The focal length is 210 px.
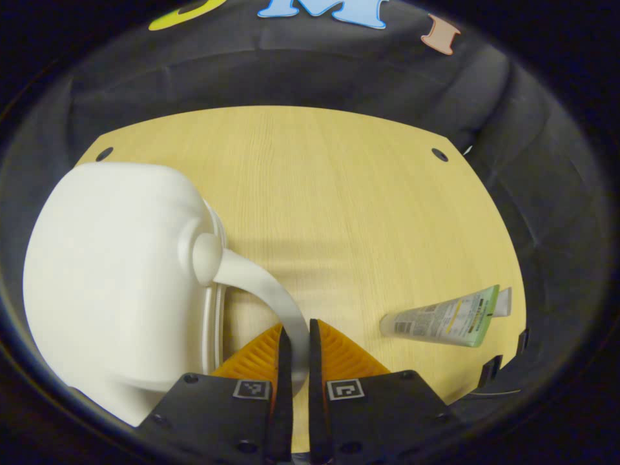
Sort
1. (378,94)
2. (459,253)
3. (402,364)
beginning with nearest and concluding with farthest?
(402,364) → (459,253) → (378,94)

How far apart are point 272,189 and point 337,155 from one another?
162mm

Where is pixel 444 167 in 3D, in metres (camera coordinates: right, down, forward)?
(0.361, -0.198, 0.443)

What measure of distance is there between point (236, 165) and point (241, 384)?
364 mm

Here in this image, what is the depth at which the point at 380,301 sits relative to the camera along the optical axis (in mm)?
261

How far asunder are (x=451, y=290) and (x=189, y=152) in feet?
1.892

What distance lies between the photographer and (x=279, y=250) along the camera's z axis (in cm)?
27.4

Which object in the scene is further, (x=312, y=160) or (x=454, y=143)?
(x=454, y=143)

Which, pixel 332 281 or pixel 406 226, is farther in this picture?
pixel 406 226

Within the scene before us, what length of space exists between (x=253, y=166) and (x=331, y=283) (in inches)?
10.12

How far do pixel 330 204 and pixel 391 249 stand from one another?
0.125m

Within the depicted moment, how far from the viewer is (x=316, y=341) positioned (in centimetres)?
11.4

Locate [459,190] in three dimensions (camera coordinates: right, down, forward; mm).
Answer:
(374, -120, 409)

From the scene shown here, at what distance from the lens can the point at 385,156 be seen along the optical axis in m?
0.409

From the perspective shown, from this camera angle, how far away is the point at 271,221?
295 mm

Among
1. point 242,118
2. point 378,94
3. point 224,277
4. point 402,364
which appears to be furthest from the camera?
point 378,94

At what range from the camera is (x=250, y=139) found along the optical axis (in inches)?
14.81

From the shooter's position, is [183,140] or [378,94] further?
[378,94]

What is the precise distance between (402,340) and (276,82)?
0.894 meters

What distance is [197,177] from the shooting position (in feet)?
1.023

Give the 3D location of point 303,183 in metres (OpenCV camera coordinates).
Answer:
(-0.011, -0.094, 0.338)

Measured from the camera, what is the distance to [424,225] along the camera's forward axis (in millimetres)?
337

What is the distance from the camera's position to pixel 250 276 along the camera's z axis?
0.121 metres
